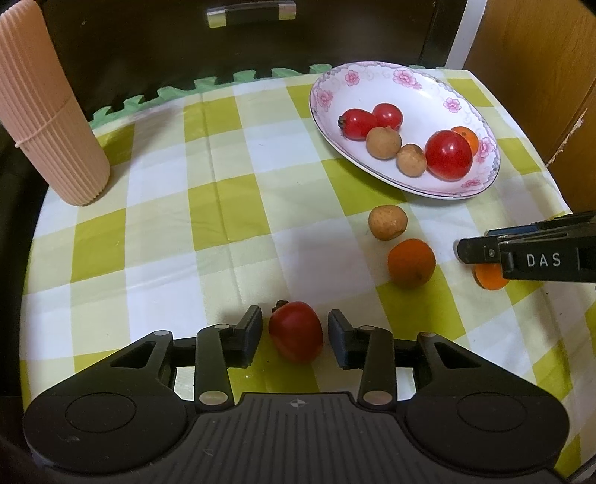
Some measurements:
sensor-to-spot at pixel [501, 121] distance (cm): 26.9
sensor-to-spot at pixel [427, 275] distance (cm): 17.1
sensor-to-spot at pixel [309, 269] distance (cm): 18.7
